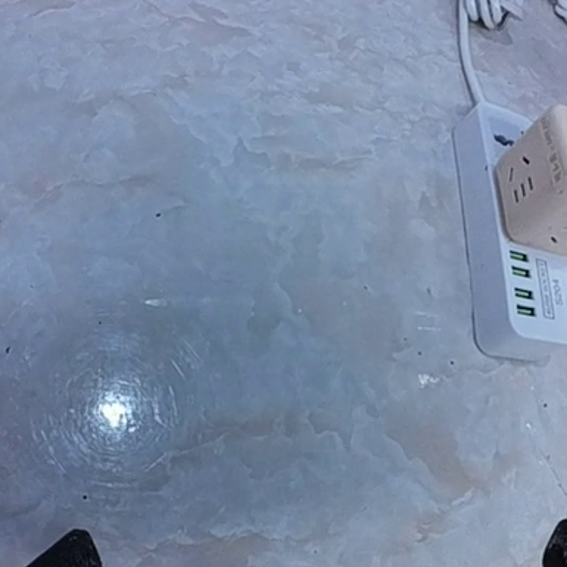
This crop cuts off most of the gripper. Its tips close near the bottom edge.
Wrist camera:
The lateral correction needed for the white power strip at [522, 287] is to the right.
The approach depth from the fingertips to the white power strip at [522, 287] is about 17 centimetres.
